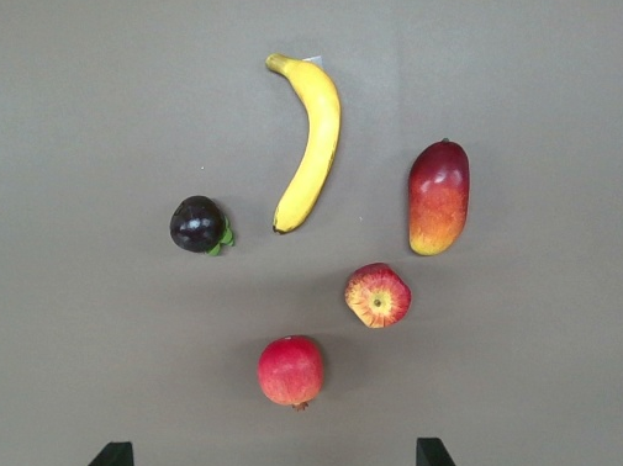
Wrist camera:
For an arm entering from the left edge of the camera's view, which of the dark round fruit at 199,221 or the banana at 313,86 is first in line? the dark round fruit
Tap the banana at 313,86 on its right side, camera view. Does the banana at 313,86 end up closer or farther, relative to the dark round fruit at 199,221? closer
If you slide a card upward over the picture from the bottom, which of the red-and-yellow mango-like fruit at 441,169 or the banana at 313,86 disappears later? the banana
